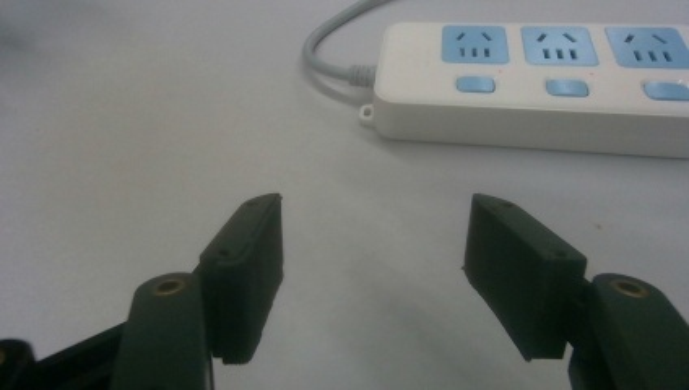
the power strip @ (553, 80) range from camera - 0.170 meters
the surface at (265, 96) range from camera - 0.228 meters
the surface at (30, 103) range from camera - 0.247 meters
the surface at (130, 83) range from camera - 0.249 meters
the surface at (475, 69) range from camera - 0.180 meters
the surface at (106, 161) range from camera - 0.209 meters
